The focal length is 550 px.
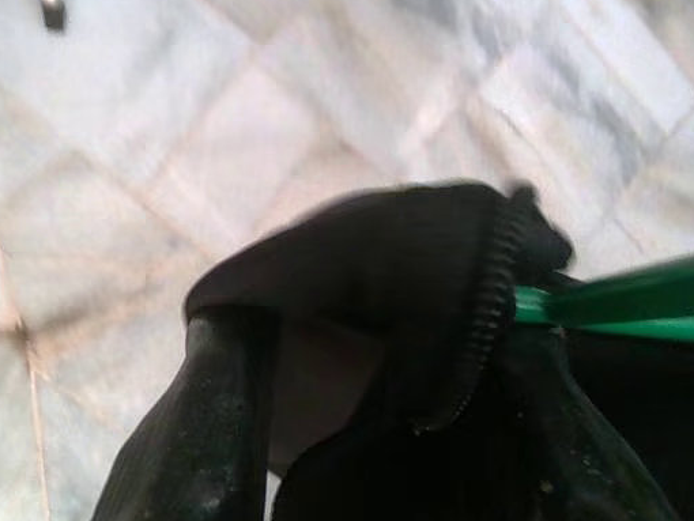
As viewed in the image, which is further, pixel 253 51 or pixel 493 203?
pixel 253 51

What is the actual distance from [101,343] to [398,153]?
18.31 inches

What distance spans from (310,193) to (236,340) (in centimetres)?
66.5

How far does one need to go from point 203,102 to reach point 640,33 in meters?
0.71

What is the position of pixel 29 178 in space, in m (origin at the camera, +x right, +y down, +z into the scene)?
(-0.389, -0.100, 0.654)

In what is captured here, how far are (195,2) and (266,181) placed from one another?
277 mm

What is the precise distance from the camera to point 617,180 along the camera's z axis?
85.0cm

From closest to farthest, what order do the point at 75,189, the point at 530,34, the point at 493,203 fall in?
the point at 493,203 < the point at 75,189 < the point at 530,34

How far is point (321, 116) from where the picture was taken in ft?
2.51

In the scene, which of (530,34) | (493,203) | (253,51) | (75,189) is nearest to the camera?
(493,203)

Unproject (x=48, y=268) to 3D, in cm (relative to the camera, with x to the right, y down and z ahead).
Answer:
(-35.7, 1.0, 63.5)

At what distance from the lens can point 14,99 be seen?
2.200 feet

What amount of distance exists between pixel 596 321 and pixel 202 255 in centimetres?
64.1

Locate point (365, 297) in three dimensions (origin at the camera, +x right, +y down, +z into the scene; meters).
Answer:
(0.003, 0.005, 0.079)

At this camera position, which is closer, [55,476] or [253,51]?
[55,476]

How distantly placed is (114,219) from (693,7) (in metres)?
0.98

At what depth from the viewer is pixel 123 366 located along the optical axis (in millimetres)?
638

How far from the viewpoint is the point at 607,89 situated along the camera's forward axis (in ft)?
2.90

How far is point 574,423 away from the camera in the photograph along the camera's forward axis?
0.06m

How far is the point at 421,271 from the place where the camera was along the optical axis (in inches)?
2.86

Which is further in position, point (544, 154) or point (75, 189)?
point (544, 154)

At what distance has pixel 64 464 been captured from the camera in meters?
0.58

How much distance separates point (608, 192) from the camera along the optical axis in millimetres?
842
